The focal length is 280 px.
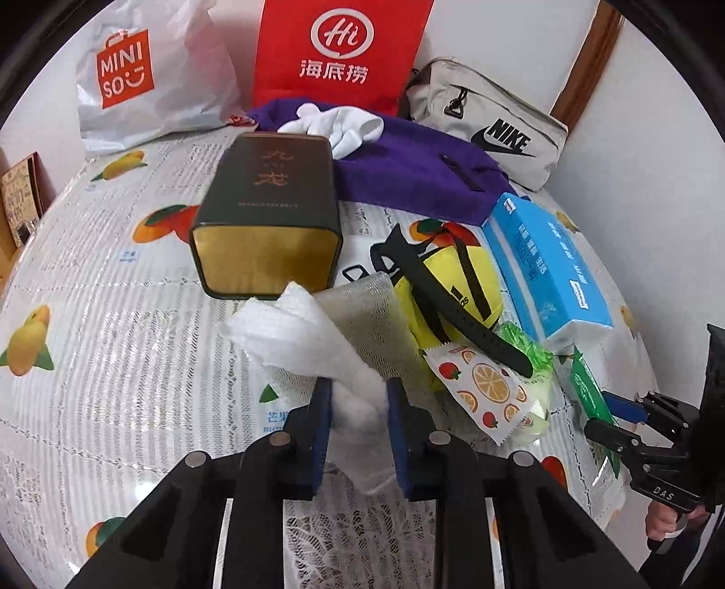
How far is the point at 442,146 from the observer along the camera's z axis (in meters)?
0.373

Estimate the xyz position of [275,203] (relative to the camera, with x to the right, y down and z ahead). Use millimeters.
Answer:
(-42, -57, 129)

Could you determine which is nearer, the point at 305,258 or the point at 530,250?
the point at 305,258

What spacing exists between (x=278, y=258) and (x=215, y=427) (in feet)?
0.314

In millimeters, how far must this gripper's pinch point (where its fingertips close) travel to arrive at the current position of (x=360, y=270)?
98

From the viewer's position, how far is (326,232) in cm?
13.2

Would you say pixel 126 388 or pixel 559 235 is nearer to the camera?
pixel 126 388

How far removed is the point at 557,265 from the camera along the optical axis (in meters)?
0.186

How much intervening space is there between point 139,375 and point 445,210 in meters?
0.294

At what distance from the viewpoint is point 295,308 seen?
127mm

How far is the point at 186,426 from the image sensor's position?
117 millimetres

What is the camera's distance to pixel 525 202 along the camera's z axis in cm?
23.6

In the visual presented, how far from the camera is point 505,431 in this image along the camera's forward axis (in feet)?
0.374

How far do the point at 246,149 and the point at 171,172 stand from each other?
0.147 m

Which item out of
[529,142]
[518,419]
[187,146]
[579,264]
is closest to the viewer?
[518,419]

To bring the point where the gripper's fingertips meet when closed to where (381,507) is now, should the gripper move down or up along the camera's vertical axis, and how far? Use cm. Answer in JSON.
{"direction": "down", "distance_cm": 6.5}

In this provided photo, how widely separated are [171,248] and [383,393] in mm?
184

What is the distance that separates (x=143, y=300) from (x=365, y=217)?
0.194m

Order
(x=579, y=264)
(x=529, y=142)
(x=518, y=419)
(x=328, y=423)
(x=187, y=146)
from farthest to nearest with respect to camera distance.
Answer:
1. (x=529, y=142)
2. (x=187, y=146)
3. (x=579, y=264)
4. (x=518, y=419)
5. (x=328, y=423)

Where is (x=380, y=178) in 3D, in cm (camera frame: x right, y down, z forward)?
(2.1, -12.3, 23.0)

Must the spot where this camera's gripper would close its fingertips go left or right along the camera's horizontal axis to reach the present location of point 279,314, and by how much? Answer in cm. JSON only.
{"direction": "left", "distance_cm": 3.5}

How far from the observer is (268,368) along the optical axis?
125mm

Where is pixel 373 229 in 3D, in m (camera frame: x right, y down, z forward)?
(0.013, -0.074, 0.232)

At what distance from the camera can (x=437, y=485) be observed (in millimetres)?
65

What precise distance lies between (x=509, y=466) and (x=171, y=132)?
1.477ft

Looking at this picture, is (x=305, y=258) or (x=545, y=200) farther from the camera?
(x=545, y=200)

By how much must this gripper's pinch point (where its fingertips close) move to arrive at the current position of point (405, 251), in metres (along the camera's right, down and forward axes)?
(0.025, -0.068, 0.011)
